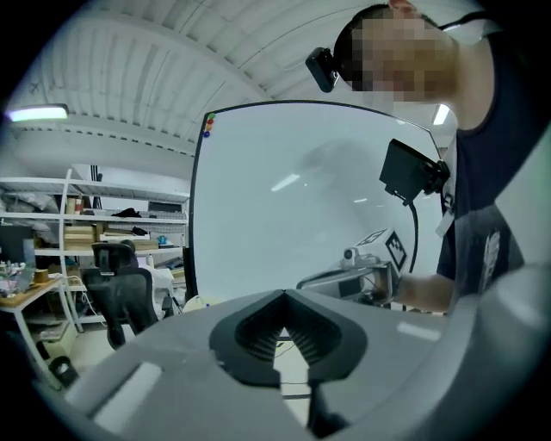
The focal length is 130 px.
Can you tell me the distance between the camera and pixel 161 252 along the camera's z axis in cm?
135.7

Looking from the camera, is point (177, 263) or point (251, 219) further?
point (177, 263)

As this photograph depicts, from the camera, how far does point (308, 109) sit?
377 mm

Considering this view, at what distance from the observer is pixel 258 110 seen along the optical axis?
15.17 inches

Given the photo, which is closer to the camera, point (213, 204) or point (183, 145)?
point (213, 204)

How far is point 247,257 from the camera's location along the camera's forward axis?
1.179ft

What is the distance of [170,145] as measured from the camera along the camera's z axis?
1499 mm

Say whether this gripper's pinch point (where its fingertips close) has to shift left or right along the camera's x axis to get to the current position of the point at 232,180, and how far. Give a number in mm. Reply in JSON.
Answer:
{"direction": "left", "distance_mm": 158}

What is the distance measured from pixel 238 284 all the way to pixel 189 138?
2416mm

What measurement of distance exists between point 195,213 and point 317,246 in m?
0.387

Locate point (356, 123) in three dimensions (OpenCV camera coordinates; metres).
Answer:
(0.279, -0.367, 0.369)

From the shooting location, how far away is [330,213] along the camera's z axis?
359mm

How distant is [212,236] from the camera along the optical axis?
0.366 meters

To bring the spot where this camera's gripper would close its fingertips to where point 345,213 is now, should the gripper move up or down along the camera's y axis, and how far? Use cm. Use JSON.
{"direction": "up", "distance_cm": 8.3}

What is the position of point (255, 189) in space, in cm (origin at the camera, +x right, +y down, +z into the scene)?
(-7.5, -9.8, 37.0)

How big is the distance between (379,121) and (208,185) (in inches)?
27.16

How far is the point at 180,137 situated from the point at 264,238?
95.25 inches

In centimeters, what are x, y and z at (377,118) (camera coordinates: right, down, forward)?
(39.0, -42.4, 36.7)

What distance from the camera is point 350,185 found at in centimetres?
36.1

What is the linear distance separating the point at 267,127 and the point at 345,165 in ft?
0.945

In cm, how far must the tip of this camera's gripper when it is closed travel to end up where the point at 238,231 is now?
28.8

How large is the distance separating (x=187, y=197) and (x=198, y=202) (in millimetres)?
1772

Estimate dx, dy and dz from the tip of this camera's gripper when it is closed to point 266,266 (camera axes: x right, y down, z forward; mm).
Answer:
(-49, 70, 246)

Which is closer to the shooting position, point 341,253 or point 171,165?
point 341,253

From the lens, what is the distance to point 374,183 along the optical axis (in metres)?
0.358
